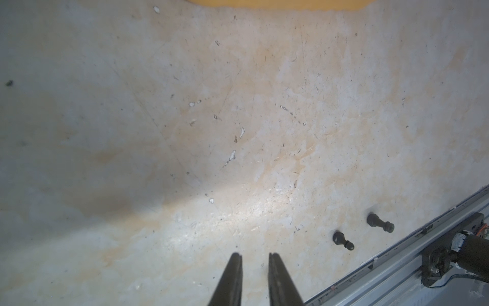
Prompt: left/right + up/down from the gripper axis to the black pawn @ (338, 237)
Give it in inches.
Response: right 4.4 in, down 3.5 in

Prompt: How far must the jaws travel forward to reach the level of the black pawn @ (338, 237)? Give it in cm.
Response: 8.7 cm

